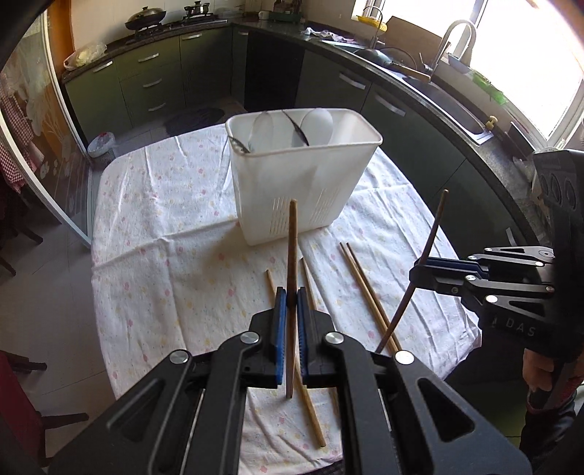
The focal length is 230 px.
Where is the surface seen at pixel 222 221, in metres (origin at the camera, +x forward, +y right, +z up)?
(0.304, -0.095, 0.025)

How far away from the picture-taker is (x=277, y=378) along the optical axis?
0.067m

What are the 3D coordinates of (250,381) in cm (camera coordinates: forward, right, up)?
(6.6, -1.4, -4.9)

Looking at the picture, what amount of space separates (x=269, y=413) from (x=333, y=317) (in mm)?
142

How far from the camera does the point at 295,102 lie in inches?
40.30

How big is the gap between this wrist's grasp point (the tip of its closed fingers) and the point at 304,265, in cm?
15.9

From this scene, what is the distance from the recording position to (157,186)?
1.045ft

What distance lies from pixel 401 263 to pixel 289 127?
0.827 ft

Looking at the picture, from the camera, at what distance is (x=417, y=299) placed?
0.289 m

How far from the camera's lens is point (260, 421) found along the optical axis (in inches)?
7.48

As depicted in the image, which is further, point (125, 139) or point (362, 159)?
point (125, 139)

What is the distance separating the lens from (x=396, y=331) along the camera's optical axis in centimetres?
26.3

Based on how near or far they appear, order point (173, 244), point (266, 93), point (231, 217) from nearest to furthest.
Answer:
1. point (173, 244)
2. point (231, 217)
3. point (266, 93)

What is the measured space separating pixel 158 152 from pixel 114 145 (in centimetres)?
138.6

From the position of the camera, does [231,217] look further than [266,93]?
No

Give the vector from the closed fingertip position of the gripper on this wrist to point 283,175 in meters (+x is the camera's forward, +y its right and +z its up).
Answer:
(0.059, -0.005, 0.090)

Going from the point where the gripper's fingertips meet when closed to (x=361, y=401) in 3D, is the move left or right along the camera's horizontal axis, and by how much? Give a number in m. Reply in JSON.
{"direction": "right", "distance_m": 0.020}

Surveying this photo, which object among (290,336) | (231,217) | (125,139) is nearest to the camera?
(290,336)

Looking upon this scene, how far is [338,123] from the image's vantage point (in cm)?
22.2

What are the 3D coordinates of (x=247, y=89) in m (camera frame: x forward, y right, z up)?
(1.357, -0.313, 1.089)

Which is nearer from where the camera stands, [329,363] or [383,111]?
[329,363]

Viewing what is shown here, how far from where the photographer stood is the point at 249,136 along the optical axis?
0.183m

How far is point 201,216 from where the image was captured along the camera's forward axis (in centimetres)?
30.5

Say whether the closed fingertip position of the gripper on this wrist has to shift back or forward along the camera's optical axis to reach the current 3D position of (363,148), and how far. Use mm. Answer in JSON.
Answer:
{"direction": "forward", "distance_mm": 59}

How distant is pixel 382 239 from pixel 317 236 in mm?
107

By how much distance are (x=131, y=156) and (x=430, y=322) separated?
610 mm

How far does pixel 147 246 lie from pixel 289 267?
0.243 m
